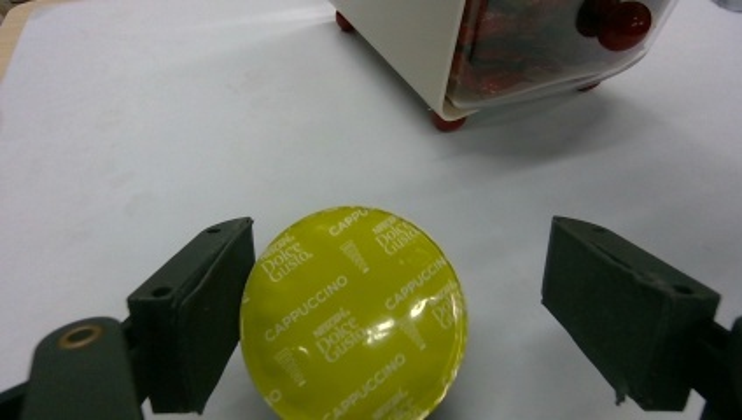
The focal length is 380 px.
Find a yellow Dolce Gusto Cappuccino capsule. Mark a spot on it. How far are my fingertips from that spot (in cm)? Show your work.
Where the fingertips would meet: at (403, 235), depth ≈ 11.4 cm
Yellow Dolce Gusto Cappuccino capsule: at (354, 314), depth ≈ 9.0 cm
Forward = object depth − fingertip depth = 9.0 − 11.4 = -2.4 cm
Right of the fingertips ≈ -1.4 cm
Down from the fingertips ≈ 1.7 cm
Straight-line distance = √(forward² + right² + down²) = √((-2.4)² + (-1.4)² + 1.7²) = 3.3 cm
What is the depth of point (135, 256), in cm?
13.7
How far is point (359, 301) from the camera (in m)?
0.091
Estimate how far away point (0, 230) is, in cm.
14.3
